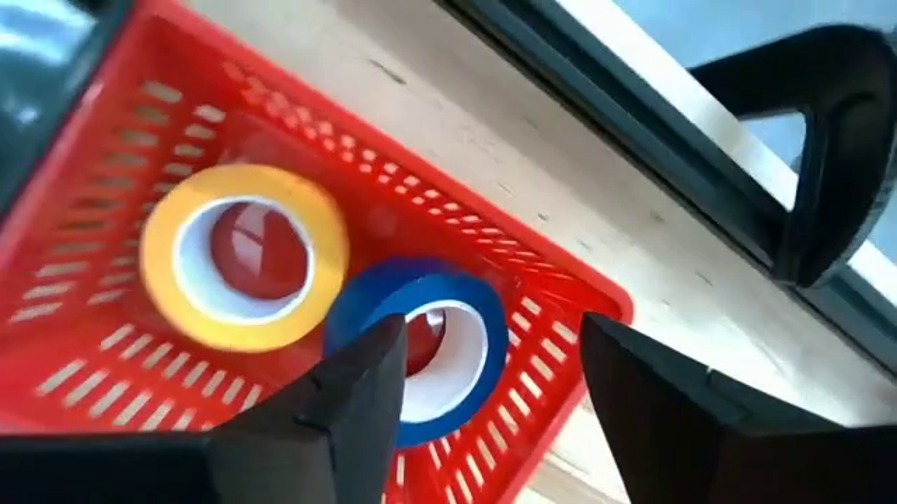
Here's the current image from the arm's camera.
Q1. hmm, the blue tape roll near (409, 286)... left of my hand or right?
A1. Left

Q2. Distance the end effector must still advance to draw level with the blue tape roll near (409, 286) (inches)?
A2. 1.4 inches

